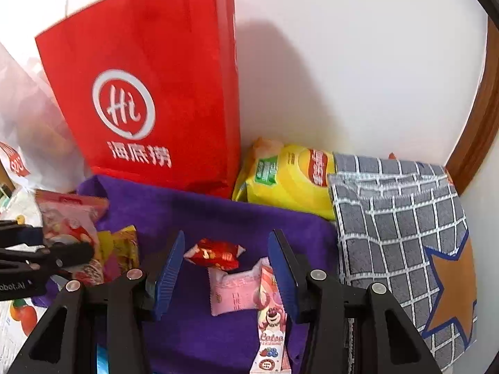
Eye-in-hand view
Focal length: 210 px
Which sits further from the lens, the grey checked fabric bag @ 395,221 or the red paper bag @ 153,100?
The grey checked fabric bag is further away.
